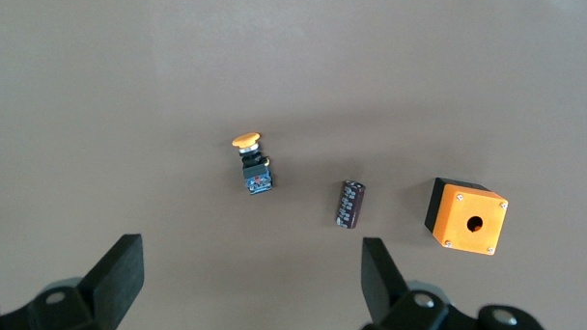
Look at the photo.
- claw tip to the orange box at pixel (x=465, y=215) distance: 16.3 inches
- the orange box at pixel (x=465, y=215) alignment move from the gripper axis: right: 10.0 inches; down: 4.5 inches
